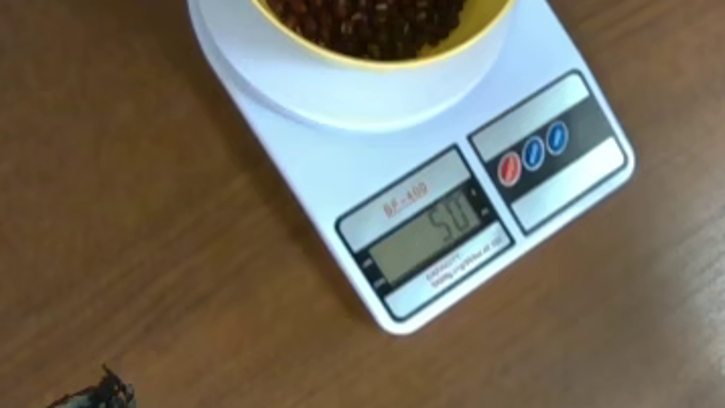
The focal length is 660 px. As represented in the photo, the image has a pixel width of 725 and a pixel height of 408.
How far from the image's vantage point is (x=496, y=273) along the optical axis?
1.058ft

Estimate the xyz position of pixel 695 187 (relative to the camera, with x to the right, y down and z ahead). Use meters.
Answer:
(0.180, -0.009, 0.336)

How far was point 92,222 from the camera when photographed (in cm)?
31.0

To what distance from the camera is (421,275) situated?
0.992 ft

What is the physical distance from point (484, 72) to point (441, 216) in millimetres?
69

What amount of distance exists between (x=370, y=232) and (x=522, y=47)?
4.54 inches

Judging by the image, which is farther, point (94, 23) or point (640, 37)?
point (640, 37)

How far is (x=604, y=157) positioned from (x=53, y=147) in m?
0.26

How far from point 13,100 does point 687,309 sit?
1.118 feet

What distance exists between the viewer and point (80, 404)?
0.09 metres

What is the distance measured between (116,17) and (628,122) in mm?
258

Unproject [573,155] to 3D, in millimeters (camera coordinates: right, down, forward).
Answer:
(104, -24, 313)

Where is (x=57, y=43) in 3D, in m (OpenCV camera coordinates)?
(-0.136, -0.073, 0.317)

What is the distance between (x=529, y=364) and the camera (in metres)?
0.32

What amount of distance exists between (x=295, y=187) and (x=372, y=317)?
0.238ft

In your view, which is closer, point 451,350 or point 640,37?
point 451,350

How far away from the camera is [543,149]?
1.019ft

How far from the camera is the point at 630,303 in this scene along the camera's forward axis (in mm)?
327

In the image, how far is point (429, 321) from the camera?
0.32m

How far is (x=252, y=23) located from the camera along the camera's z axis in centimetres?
28.1
